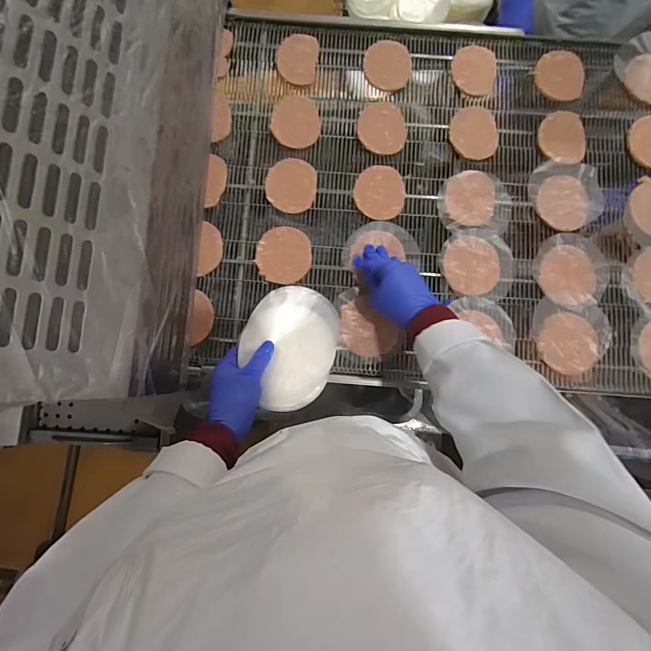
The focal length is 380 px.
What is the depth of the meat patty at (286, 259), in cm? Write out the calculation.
Endpoints: (283, 226), (283, 285)
Actual size ≈ 9.5 cm
Size in the image = 285 - 226 = 59 px
Depth = focal length * actual size / size in the image = 380 * 9.5 / 59 = 61.2 cm
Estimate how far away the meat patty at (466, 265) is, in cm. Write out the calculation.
Endpoints: (470, 235), (470, 295)
Actual size ≈ 9.6 cm
Size in the image = 295 - 235 = 60 px
Depth = focal length * actual size / size in the image = 380 * 9.6 / 60 = 60.8 cm
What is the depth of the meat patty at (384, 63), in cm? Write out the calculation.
Endpoints: (387, 40), (387, 92)
Actual size ≈ 9.0 cm
Size in the image = 92 - 40 = 52 px
Depth = focal length * actual size / size in the image = 380 * 9.0 / 52 = 65.8 cm
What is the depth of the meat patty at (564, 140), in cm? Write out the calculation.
Endpoints: (561, 110), (561, 163)
Actual size ≈ 8.8 cm
Size in the image = 163 - 110 = 53 px
Depth = focal length * actual size / size in the image = 380 * 8.8 / 53 = 63.1 cm
